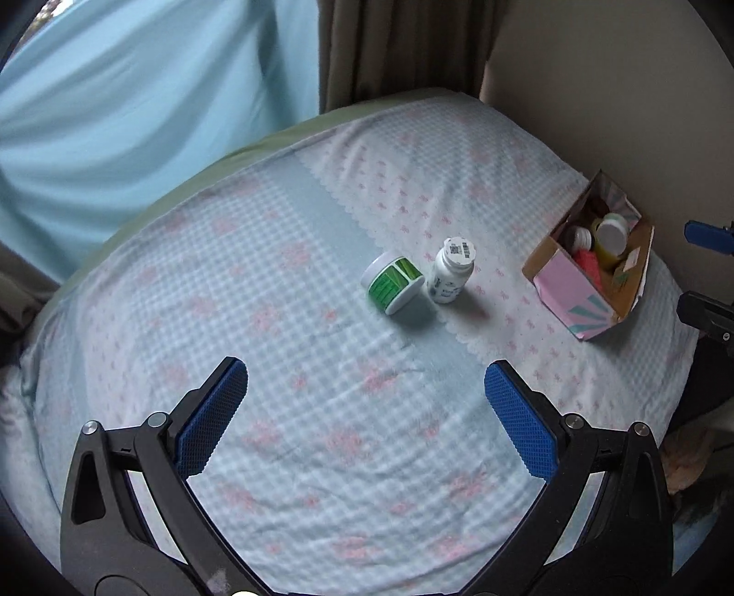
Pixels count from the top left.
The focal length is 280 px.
please estimate depth for the cardboard box seen at (574, 287)
Use inches.
Answer:
12.7 inches
The green-labelled white jar seen at (393, 284) is how far from the camera? Use inches.
Answer:
13.3 inches
State how much farther from the camera the surface at (329, 244) is than the surface at (502, 474). Use inches.
Answer:
6.5 inches
Estimate the distance from the camera to the surface at (475, 370). Use inches.
Answer:
13.5 inches
For the log: distance between the cardboard box seen at (574, 287) and the green-labelled white jar seen at (393, 284)? Use inches.
Answer:
10.3 inches
What's the depth of the white pill bottle seen at (451, 269) in this frame? Use inches.
Answer:
12.5 inches
i need the depth for the surface at (566, 338)
Use inches.
Answer:
14.0 inches
What is the direct line distance between the surface at (249, 241) and the white pill bottle seen at (451, 269)? Use inches.
Answer:
12.6 inches
